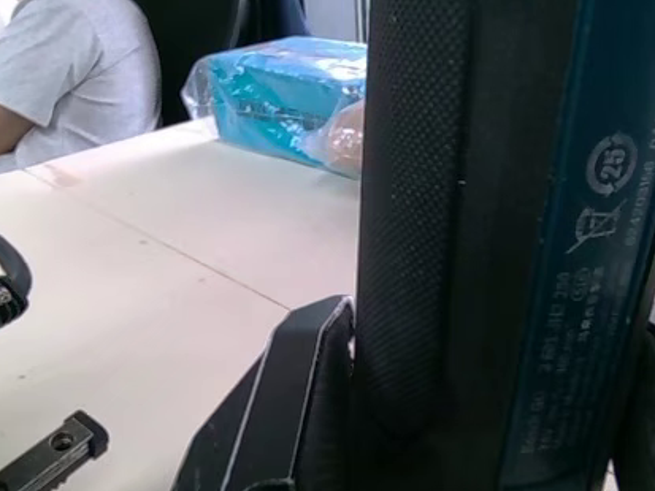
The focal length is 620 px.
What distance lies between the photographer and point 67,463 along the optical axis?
181 millimetres

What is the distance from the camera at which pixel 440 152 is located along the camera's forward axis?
2.42 inches

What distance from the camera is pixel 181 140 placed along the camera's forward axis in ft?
2.321

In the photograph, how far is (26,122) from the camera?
37.02 inches

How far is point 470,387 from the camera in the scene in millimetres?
66

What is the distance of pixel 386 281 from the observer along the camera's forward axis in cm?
7.0

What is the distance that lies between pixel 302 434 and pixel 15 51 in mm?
1021

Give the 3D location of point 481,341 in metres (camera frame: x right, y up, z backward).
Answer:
(0.016, -0.010, -0.064)

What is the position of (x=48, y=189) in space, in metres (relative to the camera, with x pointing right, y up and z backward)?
(-0.261, 0.052, -0.615)

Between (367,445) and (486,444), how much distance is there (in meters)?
0.017

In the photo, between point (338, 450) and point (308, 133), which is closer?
point (338, 450)

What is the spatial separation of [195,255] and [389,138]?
1.344ft

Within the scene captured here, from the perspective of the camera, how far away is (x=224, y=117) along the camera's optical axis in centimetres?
67.0

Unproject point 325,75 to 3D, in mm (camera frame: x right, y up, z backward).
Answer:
(0, 151, -566)

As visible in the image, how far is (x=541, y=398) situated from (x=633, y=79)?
0.111 feet

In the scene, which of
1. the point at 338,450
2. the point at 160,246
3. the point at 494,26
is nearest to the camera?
the point at 494,26

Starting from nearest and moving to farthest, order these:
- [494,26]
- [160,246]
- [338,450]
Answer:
[494,26] → [338,450] → [160,246]

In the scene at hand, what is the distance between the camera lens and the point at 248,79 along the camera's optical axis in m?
0.622

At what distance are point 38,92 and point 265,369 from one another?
3.207ft

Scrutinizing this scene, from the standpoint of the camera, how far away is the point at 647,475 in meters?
0.068

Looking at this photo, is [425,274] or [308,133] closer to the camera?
[425,274]

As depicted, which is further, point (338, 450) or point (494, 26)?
point (338, 450)
